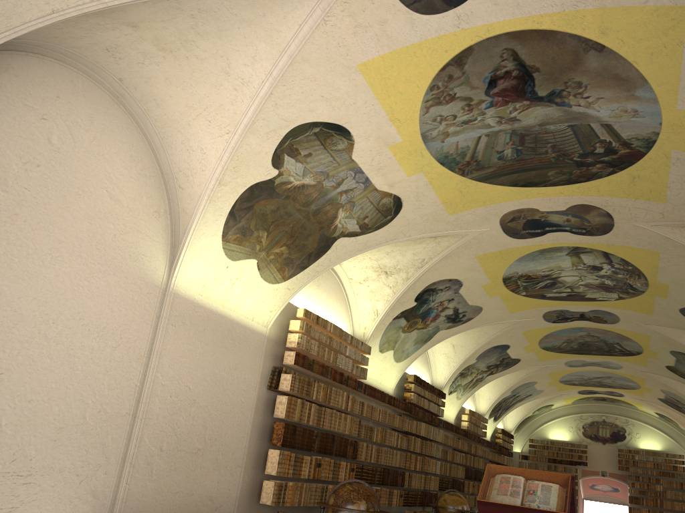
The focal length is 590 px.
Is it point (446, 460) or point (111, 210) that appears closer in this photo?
point (111, 210)

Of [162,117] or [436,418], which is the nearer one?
[162,117]

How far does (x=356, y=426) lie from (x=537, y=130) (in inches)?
346

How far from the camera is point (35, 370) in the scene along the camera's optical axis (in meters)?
7.81

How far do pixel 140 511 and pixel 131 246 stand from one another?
4187 mm

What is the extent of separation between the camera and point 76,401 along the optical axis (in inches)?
330

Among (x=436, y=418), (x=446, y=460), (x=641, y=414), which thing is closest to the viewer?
(x=436, y=418)

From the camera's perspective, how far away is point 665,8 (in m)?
7.04

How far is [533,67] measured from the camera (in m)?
8.68

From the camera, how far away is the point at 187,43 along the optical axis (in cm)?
823

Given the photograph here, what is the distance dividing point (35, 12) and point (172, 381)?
588cm

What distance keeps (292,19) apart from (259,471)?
894 cm

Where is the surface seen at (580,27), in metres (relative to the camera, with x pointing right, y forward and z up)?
(3.11, 7.75, 3.16)

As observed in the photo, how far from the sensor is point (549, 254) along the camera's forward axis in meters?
15.3

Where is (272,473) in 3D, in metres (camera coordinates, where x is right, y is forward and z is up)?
(-1.41, 12.00, -4.15)

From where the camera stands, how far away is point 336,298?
15.9 meters

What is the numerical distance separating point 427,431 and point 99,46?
16.6 m

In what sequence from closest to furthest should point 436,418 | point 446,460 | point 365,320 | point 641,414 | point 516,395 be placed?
point 365,320 < point 436,418 < point 446,460 < point 516,395 < point 641,414

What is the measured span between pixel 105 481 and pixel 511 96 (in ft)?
28.1

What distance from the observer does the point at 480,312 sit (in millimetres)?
19244

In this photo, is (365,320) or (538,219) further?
(365,320)

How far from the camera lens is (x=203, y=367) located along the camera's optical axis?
10753 millimetres

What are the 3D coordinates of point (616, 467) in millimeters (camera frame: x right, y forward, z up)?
(16281, 35251, -11839)
